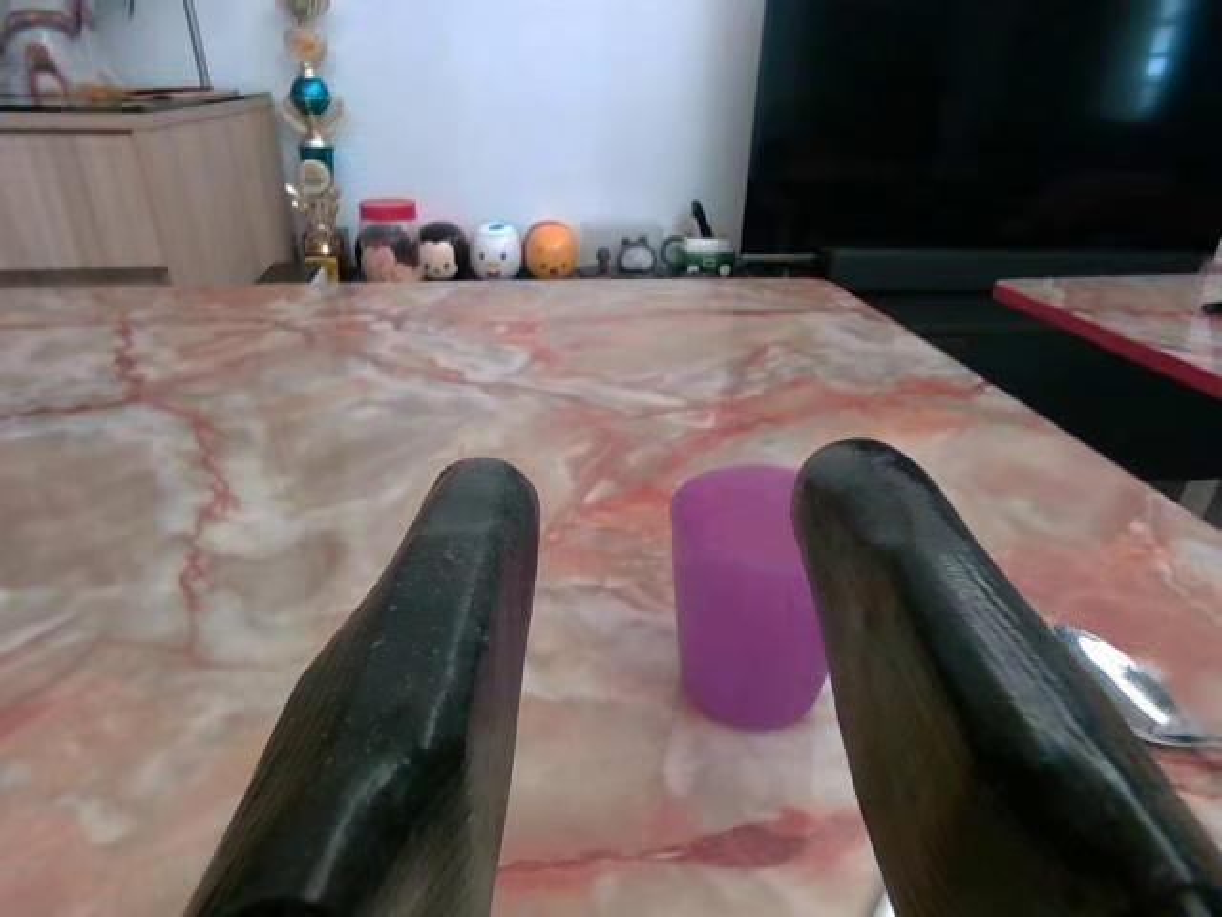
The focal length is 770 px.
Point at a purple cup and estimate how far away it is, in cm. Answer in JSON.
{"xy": [753, 667], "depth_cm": 27.1}
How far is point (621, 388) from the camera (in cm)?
60.1
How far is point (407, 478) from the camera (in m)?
0.46
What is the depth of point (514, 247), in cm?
146.8
